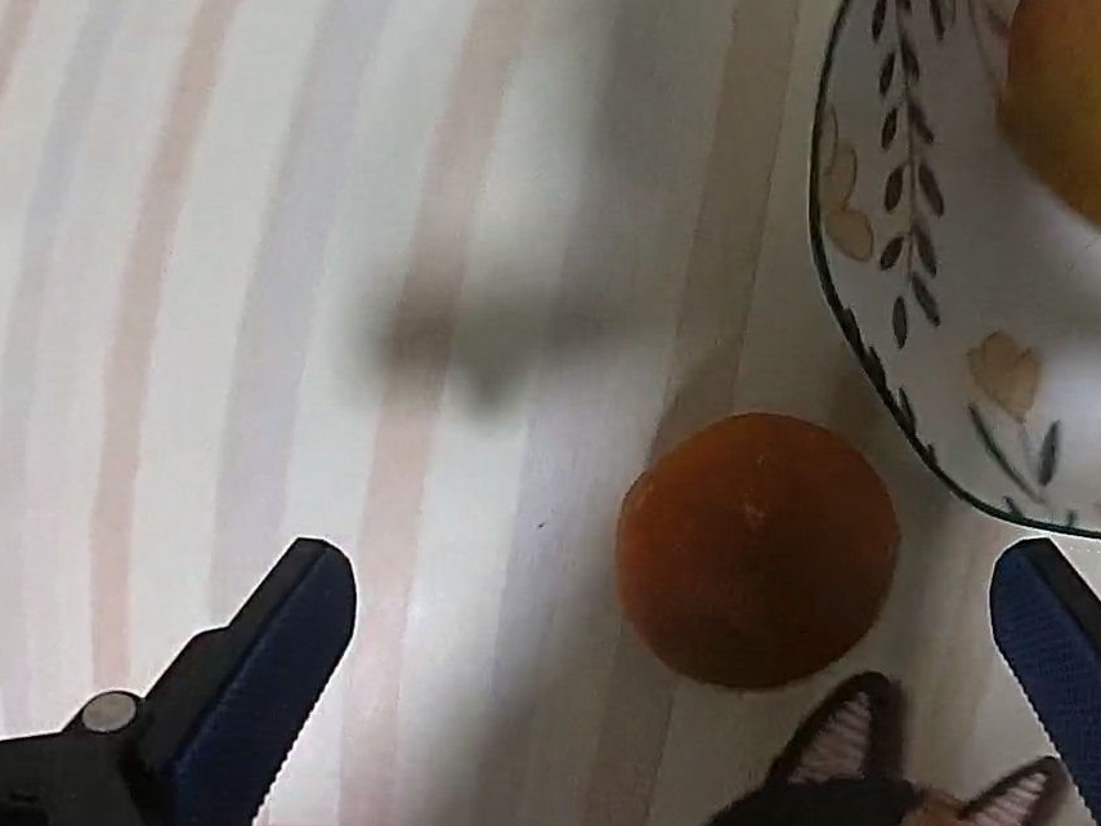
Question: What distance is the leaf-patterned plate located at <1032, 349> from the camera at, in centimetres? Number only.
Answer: 17.1

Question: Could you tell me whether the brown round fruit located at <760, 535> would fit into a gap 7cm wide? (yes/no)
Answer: yes

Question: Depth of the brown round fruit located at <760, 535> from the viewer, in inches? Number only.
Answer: 4.9

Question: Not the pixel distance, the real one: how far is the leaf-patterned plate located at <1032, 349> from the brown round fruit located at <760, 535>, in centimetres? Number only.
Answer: 8.9

